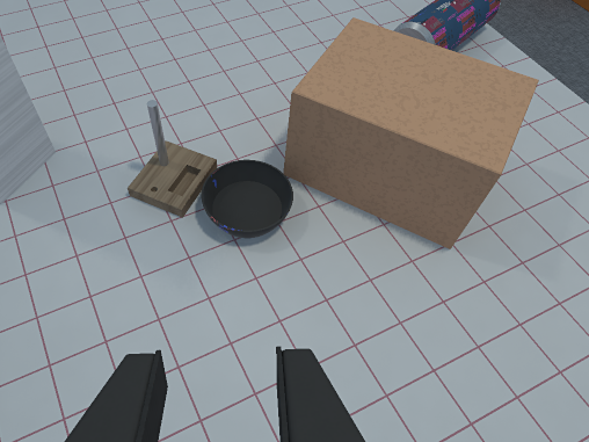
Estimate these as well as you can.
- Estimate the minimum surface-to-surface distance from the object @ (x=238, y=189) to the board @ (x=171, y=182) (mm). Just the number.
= 9
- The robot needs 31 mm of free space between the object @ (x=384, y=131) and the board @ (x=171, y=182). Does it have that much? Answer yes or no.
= yes
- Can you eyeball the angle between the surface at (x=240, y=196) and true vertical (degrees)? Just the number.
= 90
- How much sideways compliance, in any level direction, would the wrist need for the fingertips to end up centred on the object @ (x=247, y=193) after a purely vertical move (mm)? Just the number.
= 205
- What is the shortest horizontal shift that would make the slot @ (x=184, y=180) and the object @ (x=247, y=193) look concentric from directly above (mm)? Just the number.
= 58
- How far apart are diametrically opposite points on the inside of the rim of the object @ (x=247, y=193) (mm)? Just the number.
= 72
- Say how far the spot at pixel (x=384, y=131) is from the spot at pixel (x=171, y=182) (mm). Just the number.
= 177
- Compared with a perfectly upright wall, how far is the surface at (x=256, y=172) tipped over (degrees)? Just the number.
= 21
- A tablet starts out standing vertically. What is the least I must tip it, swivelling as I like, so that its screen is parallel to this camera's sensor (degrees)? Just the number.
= 54
